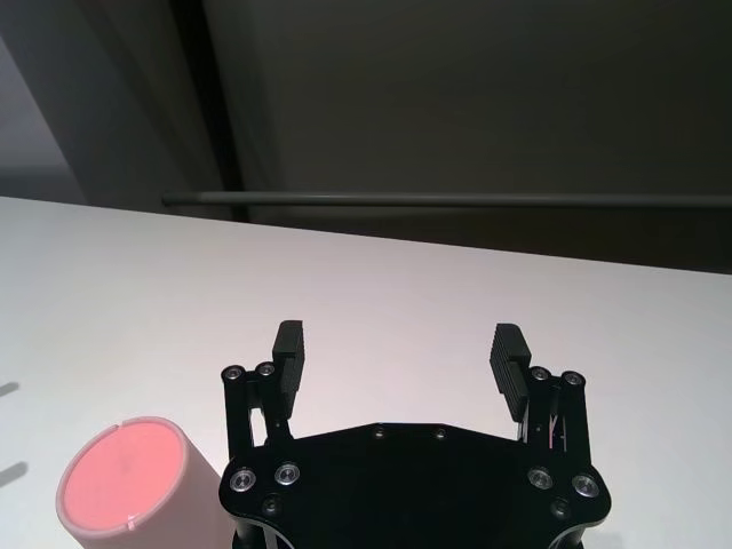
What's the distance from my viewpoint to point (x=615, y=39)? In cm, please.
71.5 centimetres
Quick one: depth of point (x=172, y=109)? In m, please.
0.812 metres
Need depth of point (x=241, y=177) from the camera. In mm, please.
1008 millimetres
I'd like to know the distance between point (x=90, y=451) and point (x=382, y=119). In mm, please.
769 millimetres
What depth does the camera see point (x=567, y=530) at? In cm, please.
9.6 centimetres
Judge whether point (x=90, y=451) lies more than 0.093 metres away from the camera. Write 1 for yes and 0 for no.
1
